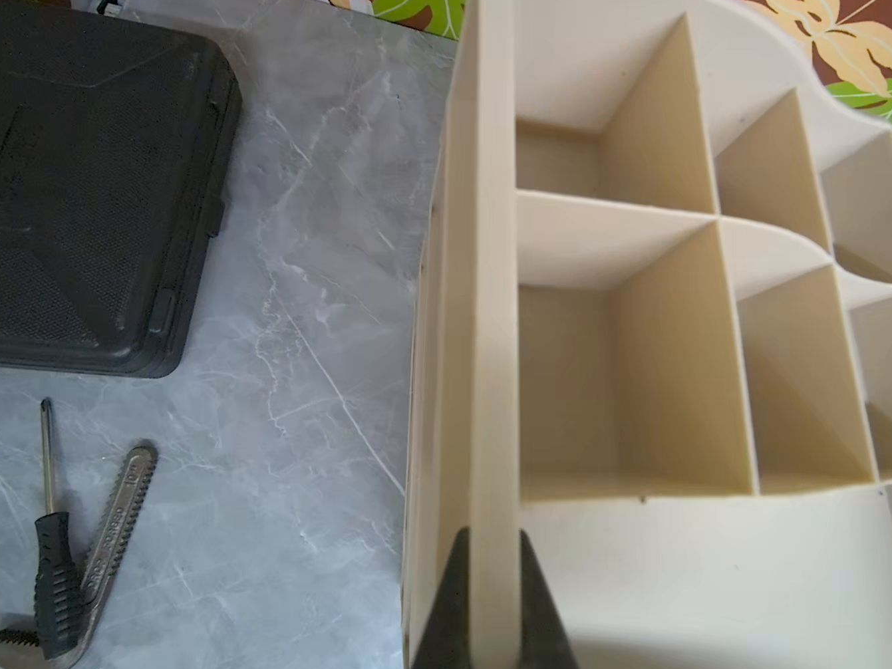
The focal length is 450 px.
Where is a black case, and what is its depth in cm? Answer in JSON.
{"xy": [36, 205], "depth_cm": 27.4}
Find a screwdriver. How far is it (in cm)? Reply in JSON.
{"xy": [59, 593], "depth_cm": 26.1}
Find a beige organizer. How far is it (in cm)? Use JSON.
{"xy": [635, 216], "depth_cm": 12.0}
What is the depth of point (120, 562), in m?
0.286
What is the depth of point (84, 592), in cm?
27.4
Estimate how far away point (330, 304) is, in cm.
35.7
